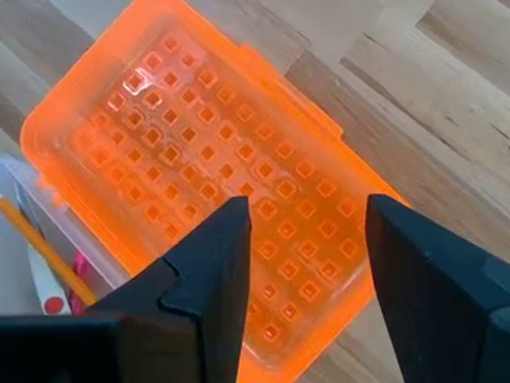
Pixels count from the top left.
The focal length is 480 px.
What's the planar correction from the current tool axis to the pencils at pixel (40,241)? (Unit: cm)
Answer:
Move the gripper 15.0 centimetres left and 10.9 centimetres down.
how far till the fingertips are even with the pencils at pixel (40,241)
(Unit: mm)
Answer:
Roughly 154 millimetres ahead of the tips.
